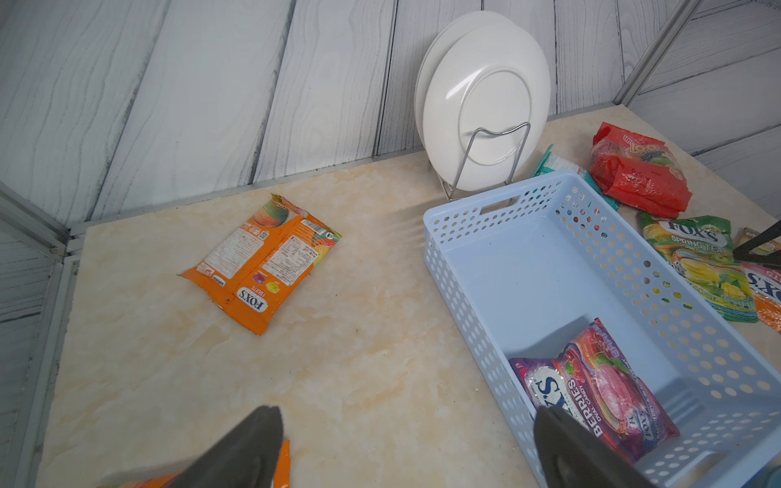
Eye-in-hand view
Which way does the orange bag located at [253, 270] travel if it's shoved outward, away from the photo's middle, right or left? left
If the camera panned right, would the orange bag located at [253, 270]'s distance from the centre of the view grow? yes
